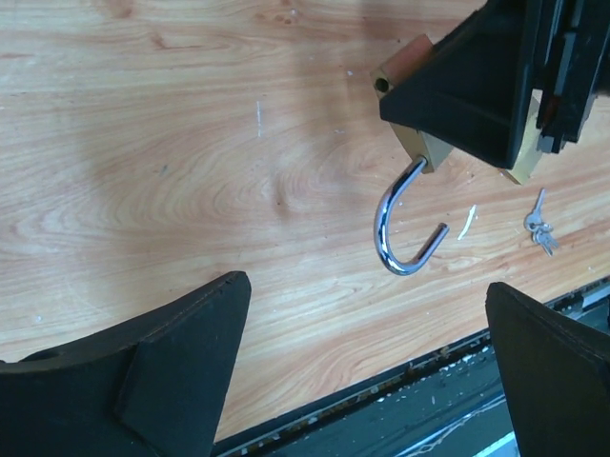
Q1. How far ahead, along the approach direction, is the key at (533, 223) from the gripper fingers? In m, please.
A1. approx. 0.185 m

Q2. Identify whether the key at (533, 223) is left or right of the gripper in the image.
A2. right

